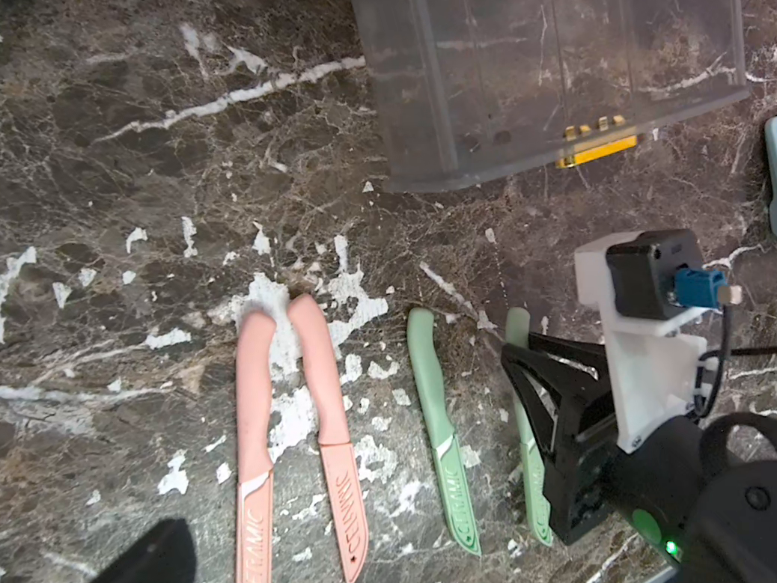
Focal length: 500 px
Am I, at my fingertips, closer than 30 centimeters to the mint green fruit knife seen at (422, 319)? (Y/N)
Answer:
Y
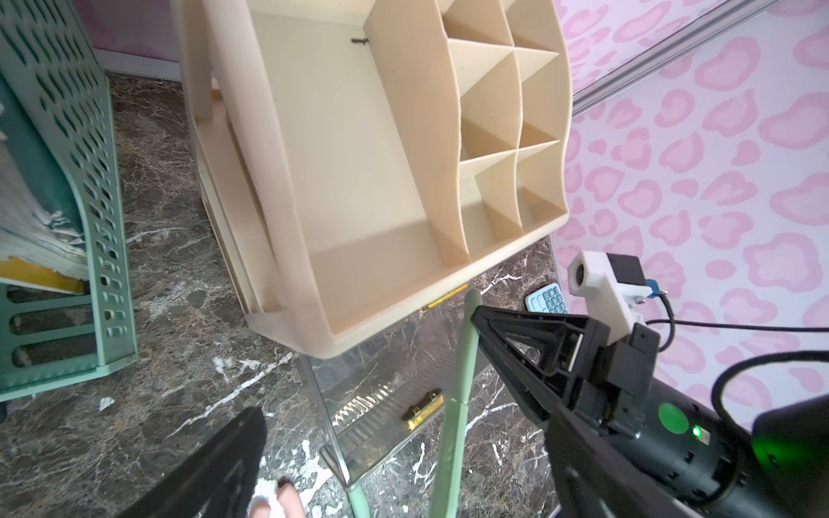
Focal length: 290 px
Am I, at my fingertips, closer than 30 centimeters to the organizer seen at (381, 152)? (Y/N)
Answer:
Y
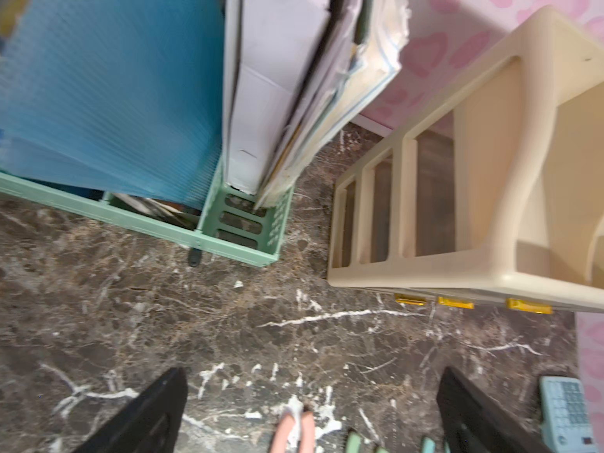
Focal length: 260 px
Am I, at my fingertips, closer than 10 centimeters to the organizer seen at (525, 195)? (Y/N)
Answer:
N
